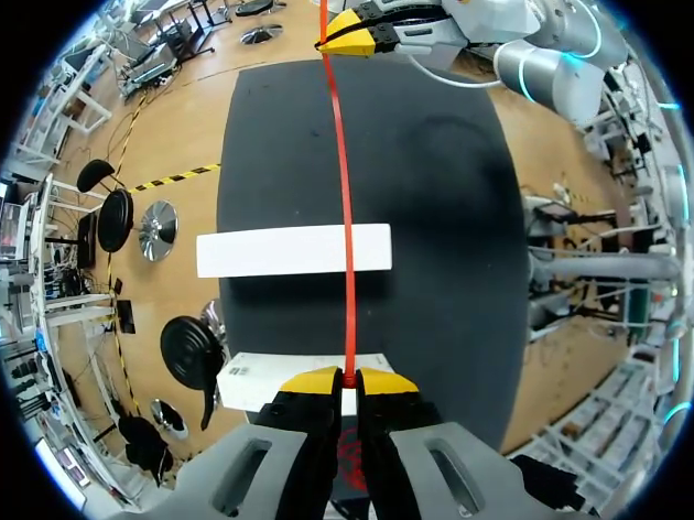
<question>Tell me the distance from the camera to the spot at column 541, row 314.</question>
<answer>Approximately 93.2 cm.</answer>
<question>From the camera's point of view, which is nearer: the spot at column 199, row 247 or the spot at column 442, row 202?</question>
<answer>The spot at column 199, row 247 is the nearer one.</answer>
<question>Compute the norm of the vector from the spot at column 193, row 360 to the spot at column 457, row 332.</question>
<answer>Just about 92.8 cm.</answer>
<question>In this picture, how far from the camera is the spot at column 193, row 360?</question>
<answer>The depth is 72.1 cm.</answer>
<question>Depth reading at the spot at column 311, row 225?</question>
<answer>Roughly 41.0 cm.</answer>
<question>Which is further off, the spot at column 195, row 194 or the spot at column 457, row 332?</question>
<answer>The spot at column 195, row 194 is deeper.</answer>
